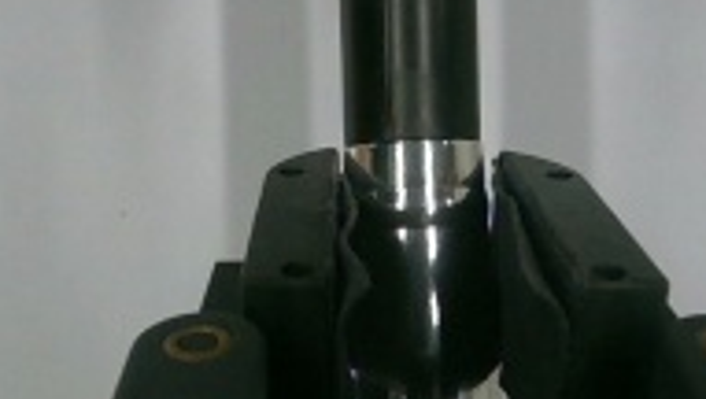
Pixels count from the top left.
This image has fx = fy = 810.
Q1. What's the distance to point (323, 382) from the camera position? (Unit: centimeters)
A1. roughly 7.4 cm

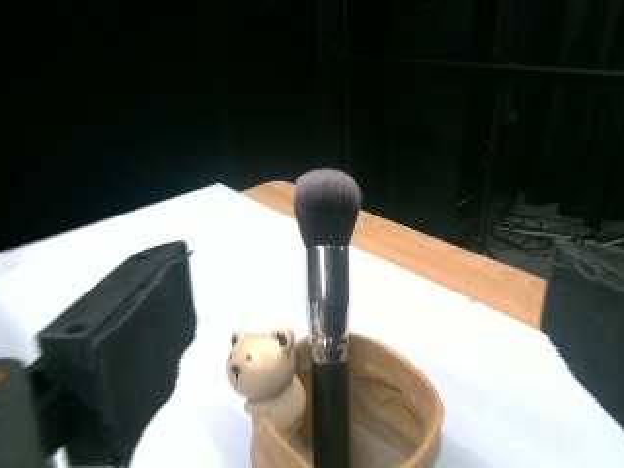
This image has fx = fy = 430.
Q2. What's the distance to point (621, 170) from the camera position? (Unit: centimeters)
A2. roughly 165.5 cm

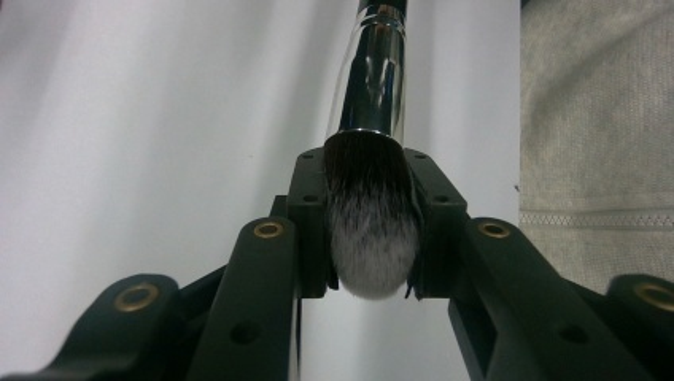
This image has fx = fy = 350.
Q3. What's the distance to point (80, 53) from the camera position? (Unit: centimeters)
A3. roughly 17.7 cm

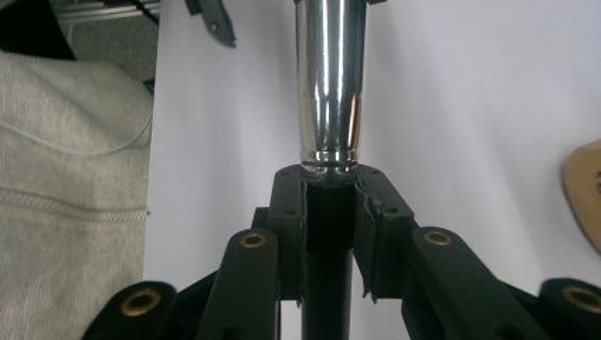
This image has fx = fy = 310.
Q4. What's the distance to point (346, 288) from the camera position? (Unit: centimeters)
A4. roughly 9.5 cm

